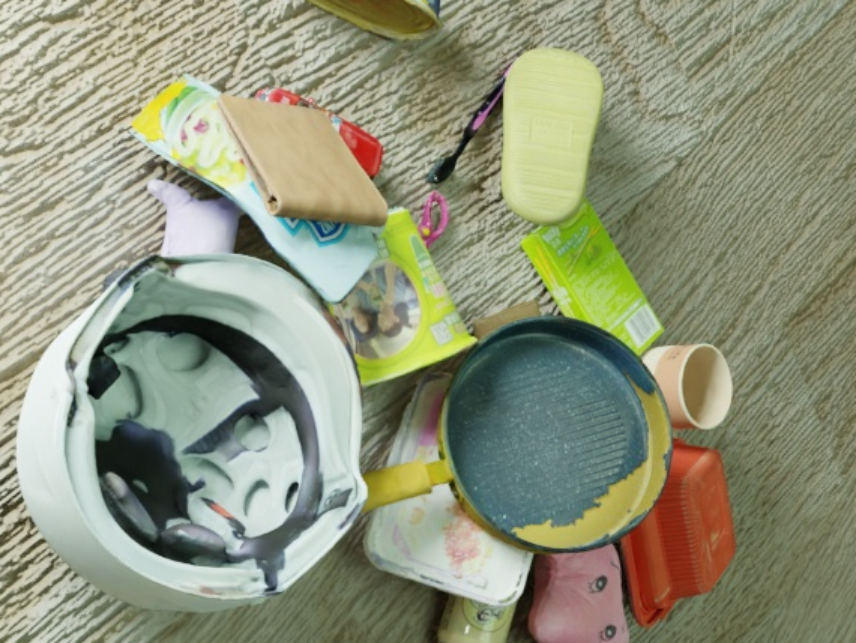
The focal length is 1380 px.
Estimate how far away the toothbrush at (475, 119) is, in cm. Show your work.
Edge pixels: (509, 68), (427, 182)
Physical size across the line of sight ≈ 12.6 cm
Size in pixels = √((509 - 427)² + (182 - 68)²) = 140 px
Distance from the camera = focal length × physical size / size in pixels = 1380 × 12.6 / 140 = 124.2 cm
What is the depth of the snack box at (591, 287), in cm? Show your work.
Edge pixels: (564, 222), (642, 354)
Physical size across the line of sight ≈ 14.6 cm
Size in pixels = √((642 - 564)² + (354 - 222)²) = 153 px
Distance from the camera = focal length × physical size / size in pixels = 1380 × 14.6 / 153 = 131.7 cm
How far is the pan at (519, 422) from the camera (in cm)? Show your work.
Edge pixels: (367, 474), (668, 474)
Physical size across the line of sight ≈ 23.7 cm
Size in pixels = 668 - 367 = 301 px
Distance from the camera = focal length × physical size / size in pixels = 1380 × 23.7 / 301 = 108.7 cm
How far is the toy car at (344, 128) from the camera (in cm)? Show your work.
Edge pixels: (258, 89), (379, 171)
Physical size across the line of sight ≈ 11.5 cm
Size in pixels = √((379 - 258)² + (171 - 89)²) = 146 px
Distance from the camera = focal length × physical size / size in pixels = 1380 × 11.5 / 146 = 108.7 cm
